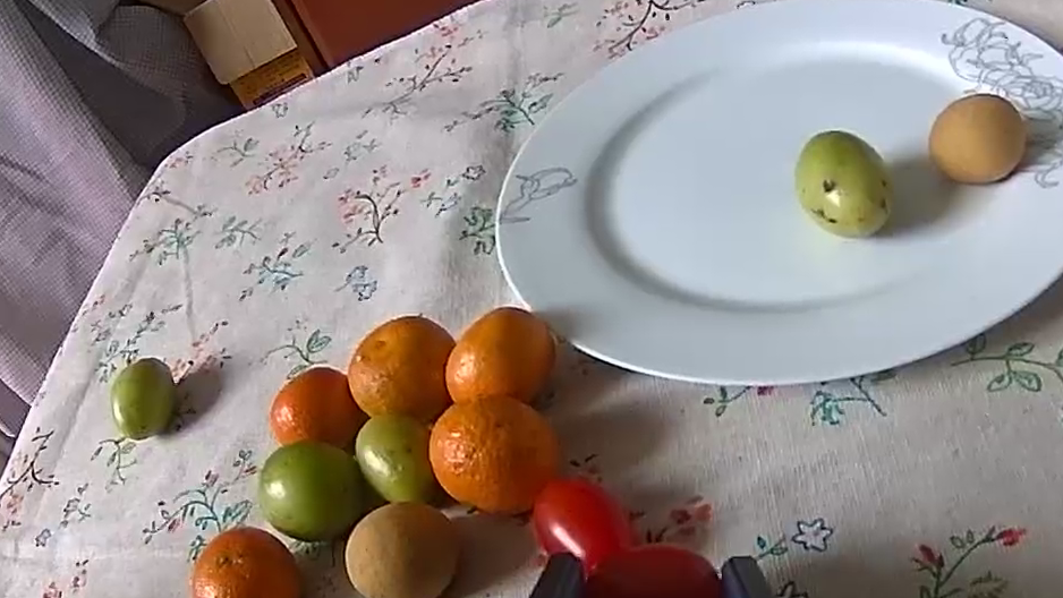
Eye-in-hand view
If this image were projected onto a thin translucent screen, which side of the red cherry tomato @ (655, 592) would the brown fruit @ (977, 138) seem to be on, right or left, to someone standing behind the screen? left
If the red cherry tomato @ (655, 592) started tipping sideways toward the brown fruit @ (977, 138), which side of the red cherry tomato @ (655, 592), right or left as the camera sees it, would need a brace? right
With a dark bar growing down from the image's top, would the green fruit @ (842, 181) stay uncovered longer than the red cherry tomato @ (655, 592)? no
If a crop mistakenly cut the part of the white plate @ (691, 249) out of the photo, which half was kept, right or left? left
